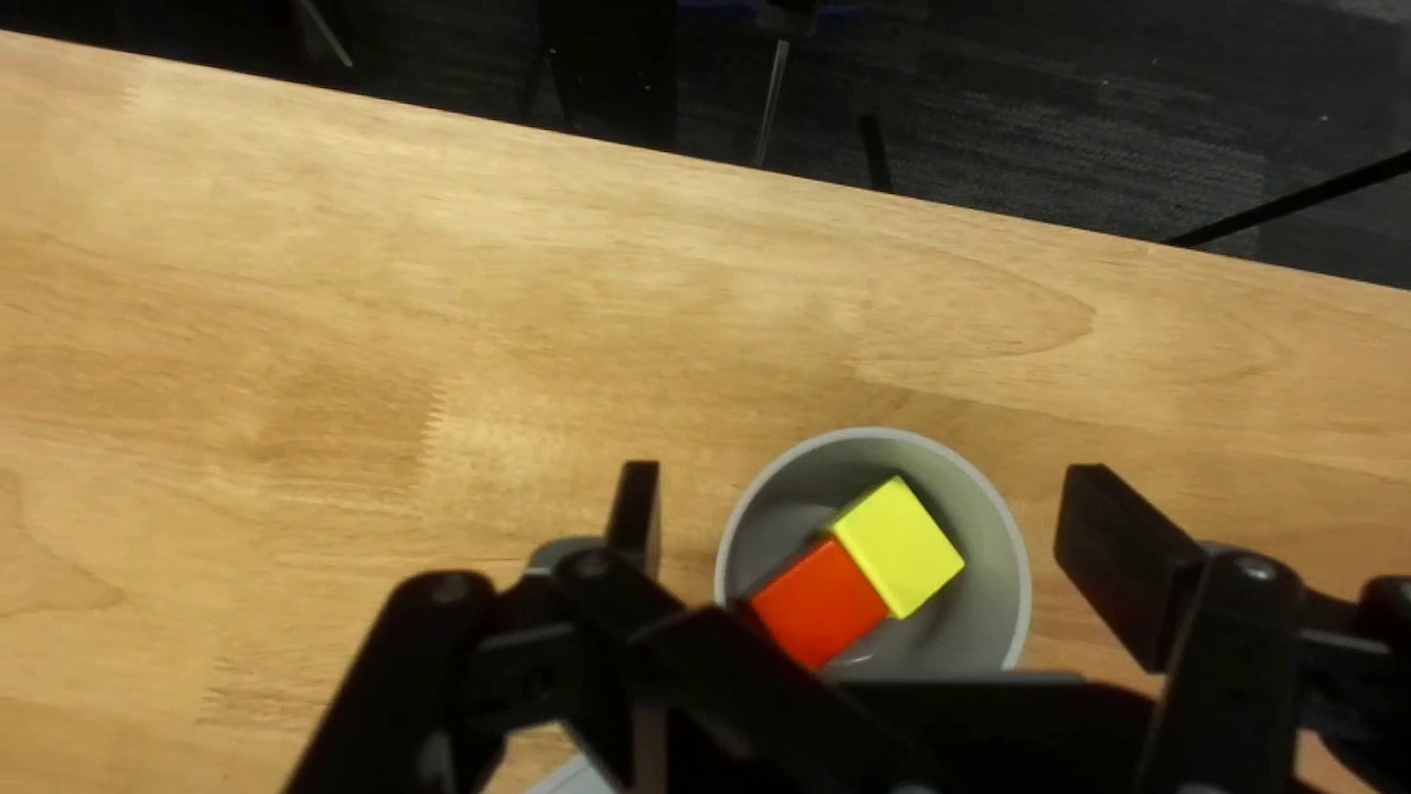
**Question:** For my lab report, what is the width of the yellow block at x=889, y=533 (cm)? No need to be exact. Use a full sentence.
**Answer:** The width of the yellow block at x=889, y=533 is 3 cm.

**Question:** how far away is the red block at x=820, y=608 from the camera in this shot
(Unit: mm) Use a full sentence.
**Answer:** Looking through the camera, the red block at x=820, y=608 is about 238 mm away.

